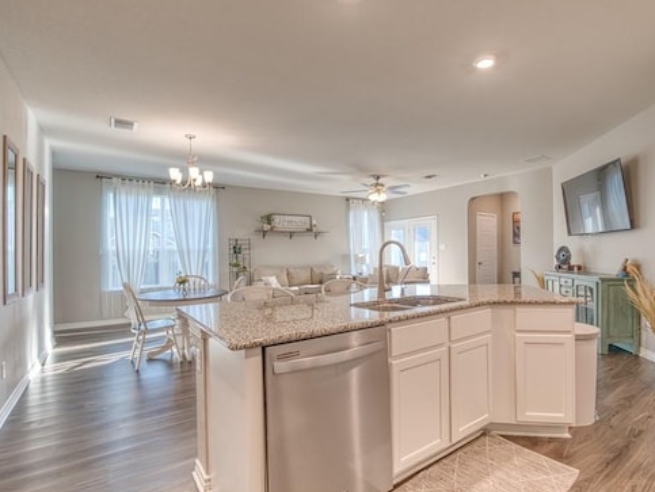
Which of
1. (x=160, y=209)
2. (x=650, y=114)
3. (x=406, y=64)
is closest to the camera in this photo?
(x=406, y=64)

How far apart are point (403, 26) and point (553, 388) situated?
2459mm

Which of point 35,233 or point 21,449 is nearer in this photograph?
point 21,449

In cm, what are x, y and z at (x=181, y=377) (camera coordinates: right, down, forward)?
(-143, 131, 375)

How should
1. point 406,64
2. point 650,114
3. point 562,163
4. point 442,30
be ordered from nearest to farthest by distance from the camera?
point 442,30, point 406,64, point 650,114, point 562,163

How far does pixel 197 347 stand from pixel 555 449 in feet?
7.17

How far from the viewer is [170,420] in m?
2.78

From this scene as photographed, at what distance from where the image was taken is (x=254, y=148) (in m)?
4.91

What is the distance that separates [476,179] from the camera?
7.19 metres

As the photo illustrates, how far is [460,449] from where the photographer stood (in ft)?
7.22

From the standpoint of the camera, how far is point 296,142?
4.63m

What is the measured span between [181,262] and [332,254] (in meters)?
3.40

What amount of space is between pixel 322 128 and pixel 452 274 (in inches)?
207

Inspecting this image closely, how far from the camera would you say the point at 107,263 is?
6.56 metres

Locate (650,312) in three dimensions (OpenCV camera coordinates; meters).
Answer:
(3.03, 0.62, 3.21)

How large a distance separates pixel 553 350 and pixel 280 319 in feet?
5.76

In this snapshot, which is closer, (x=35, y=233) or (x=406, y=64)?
(x=406, y=64)

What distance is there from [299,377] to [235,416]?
31cm

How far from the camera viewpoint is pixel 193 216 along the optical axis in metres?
7.19

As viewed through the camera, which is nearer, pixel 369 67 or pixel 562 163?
pixel 369 67

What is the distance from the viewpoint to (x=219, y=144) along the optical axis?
4770 mm

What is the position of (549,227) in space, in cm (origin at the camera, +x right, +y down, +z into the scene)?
(380, -32, 598)

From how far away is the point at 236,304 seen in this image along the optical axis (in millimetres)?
2325
